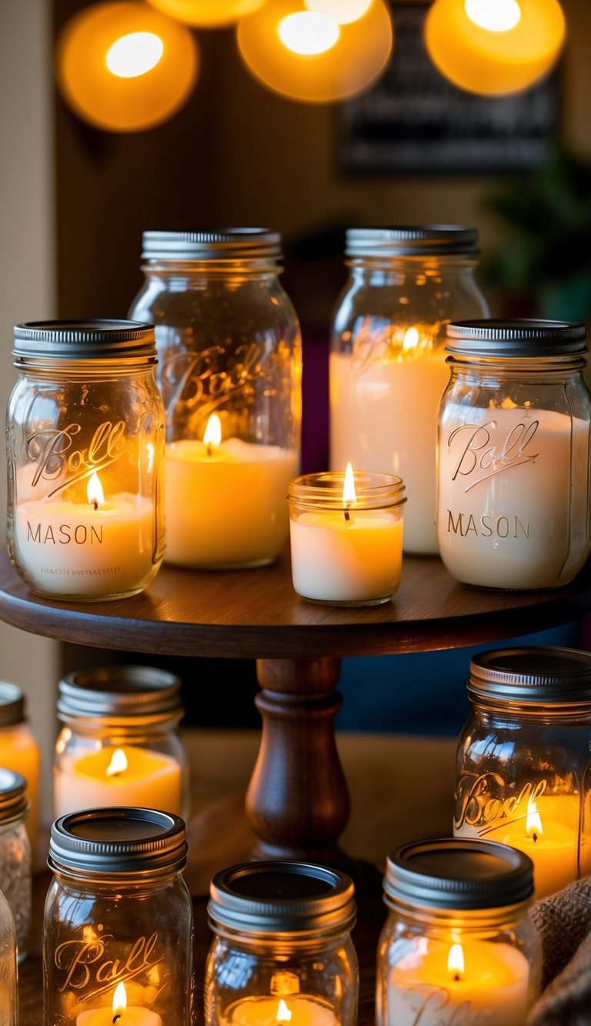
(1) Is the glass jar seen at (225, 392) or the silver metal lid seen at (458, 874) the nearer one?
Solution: Closer: the silver metal lid
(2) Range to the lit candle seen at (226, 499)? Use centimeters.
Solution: Roughly 110.5 centimeters.
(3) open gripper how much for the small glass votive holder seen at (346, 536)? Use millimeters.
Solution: Maybe 56 millimeters.
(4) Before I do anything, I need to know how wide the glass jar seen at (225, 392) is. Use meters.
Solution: Close to 0.075 meters.
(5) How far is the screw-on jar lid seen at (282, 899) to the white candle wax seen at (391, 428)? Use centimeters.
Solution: Approximately 30.9 centimeters.
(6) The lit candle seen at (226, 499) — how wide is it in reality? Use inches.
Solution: My estimate is 2.8 inches.
